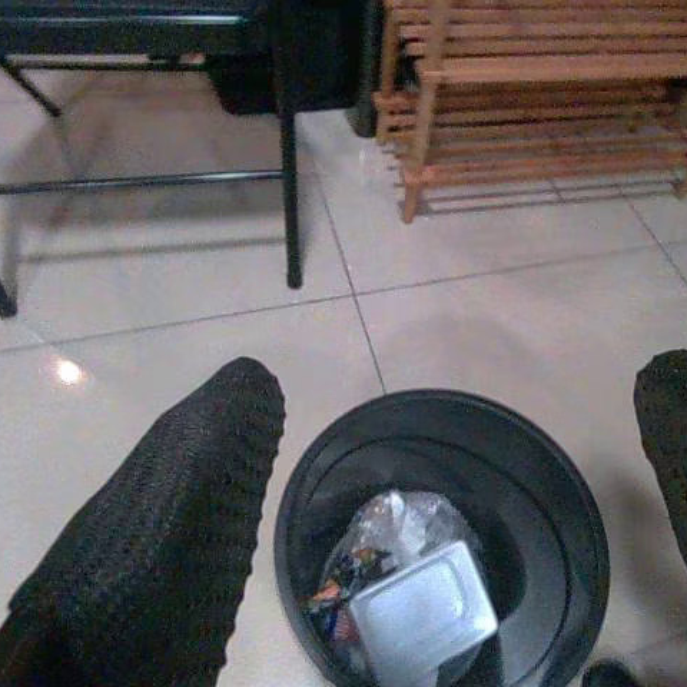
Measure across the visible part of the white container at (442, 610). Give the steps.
Actual span ~ 13.8 cm
Endpoints: (366, 651), (484, 588)
Span in the image = sqrt((484 - 366)**2 + (651 - 588)**2) = 134 px
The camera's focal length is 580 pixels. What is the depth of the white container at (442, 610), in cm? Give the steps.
Distance = focal length * actual span / span in the image = 580 * 13.8 / 134 = 59.7 cm
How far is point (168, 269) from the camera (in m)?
0.833
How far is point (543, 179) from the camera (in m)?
1.034
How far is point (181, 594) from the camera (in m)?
0.063
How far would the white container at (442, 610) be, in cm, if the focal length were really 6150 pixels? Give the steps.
Distance = focal length * actual span / span in the image = 6150 * 13.8 / 134 = 633.4 cm
